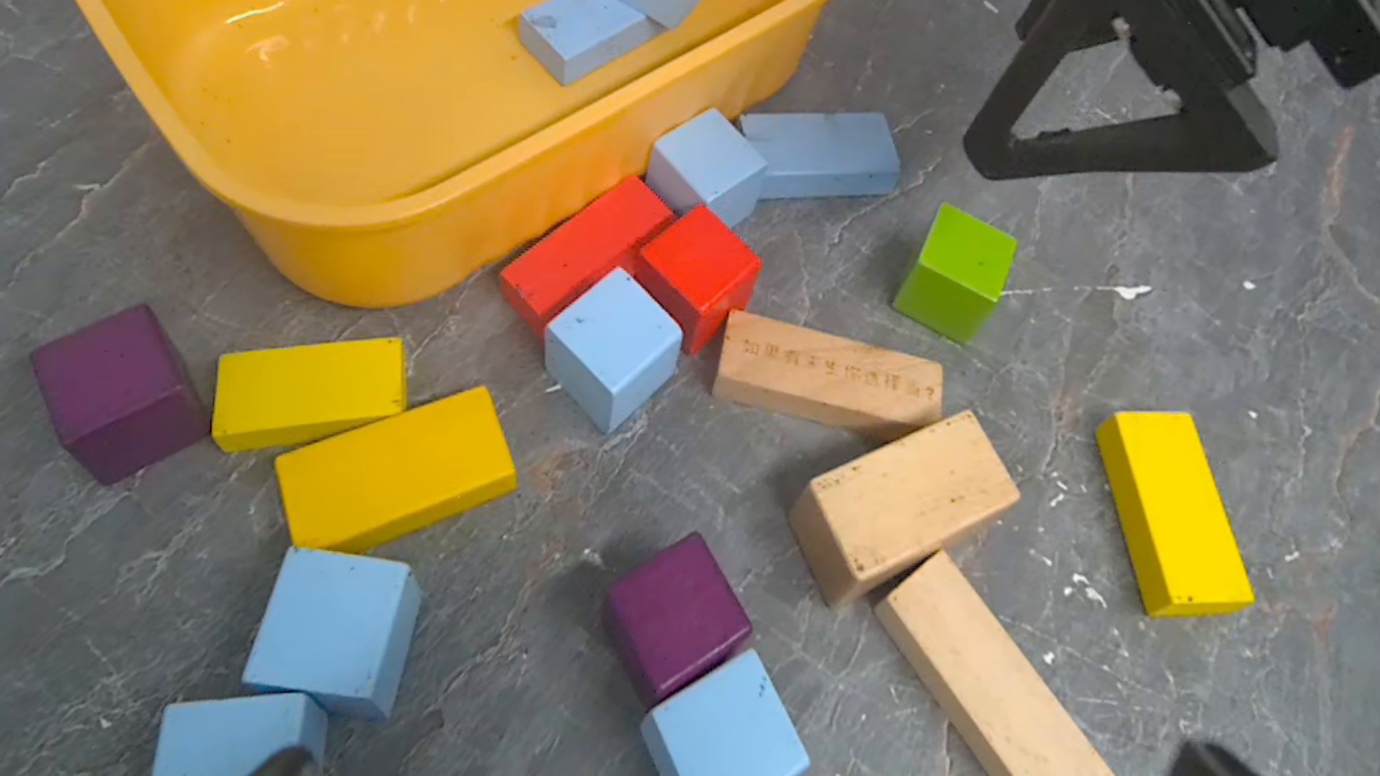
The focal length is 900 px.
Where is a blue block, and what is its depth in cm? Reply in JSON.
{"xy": [720, 735], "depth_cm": 21.9}
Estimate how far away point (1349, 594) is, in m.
0.305
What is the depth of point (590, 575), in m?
0.262
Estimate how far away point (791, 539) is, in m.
0.278
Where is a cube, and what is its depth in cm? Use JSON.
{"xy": [114, 384], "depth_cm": 23.6}
